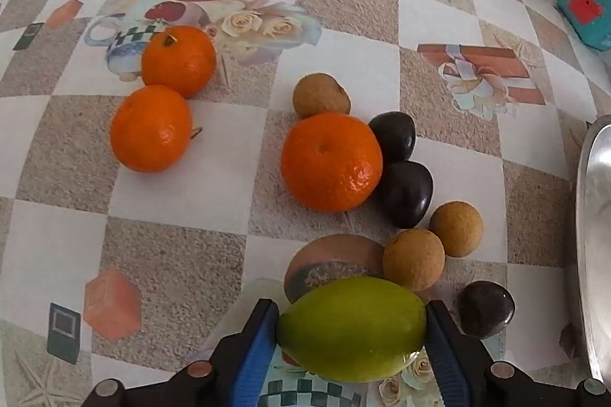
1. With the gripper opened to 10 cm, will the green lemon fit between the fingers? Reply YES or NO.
YES
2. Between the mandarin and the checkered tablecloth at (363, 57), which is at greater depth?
the checkered tablecloth
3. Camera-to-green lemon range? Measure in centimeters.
around 10.3 cm
